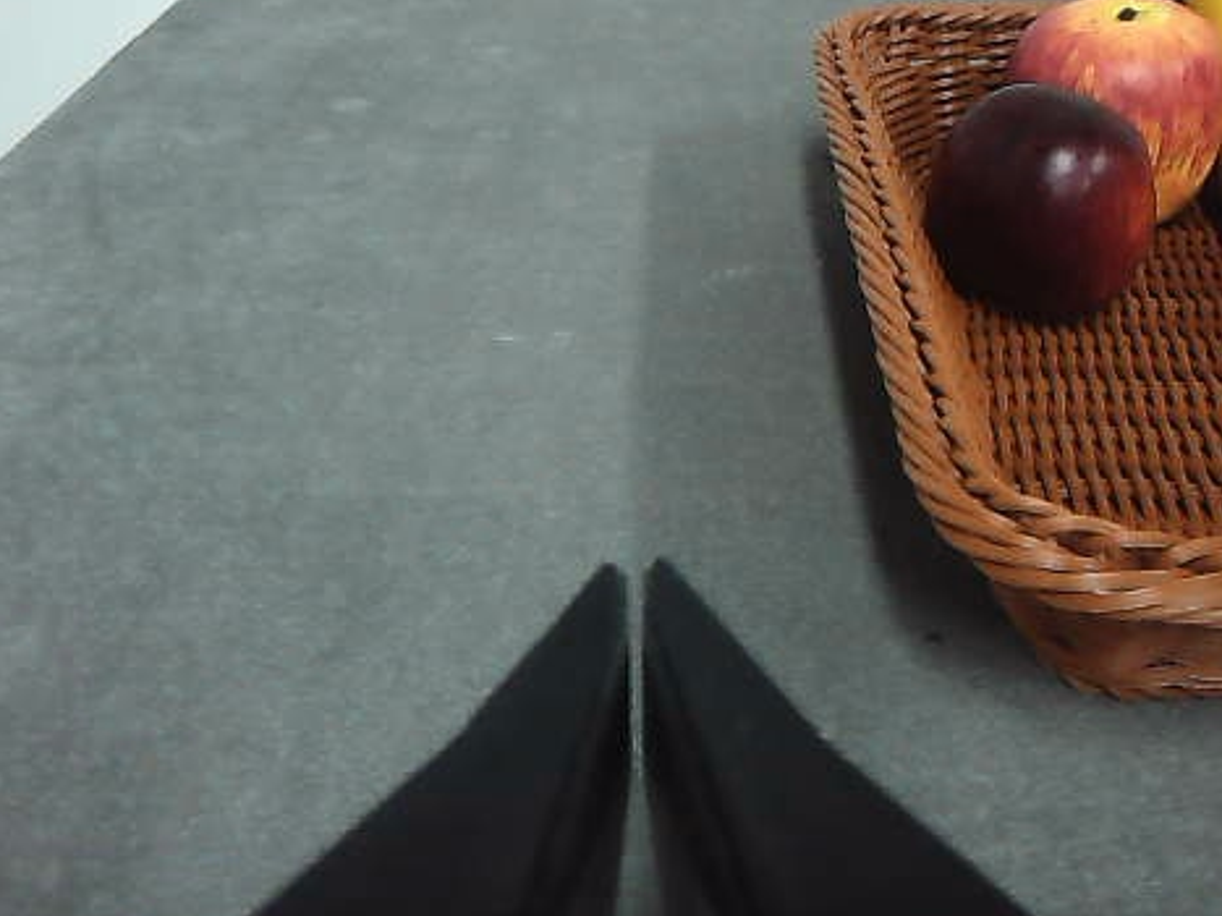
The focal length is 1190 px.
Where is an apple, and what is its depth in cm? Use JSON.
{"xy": [1136, 51], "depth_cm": 35.2}
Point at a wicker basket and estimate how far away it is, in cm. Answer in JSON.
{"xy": [1197, 501], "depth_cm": 28.5}
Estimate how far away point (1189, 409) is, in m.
0.31
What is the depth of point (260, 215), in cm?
43.7
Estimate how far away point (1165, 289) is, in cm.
36.3
